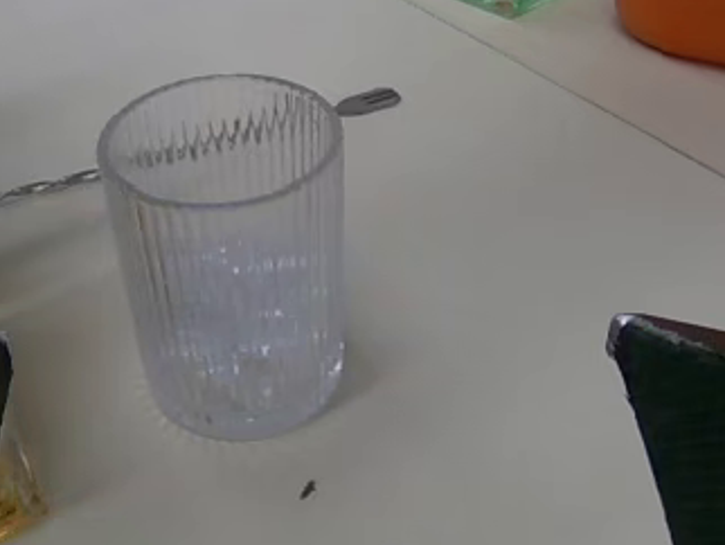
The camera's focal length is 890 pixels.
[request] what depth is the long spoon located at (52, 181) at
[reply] 37.3cm
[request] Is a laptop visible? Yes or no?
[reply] no
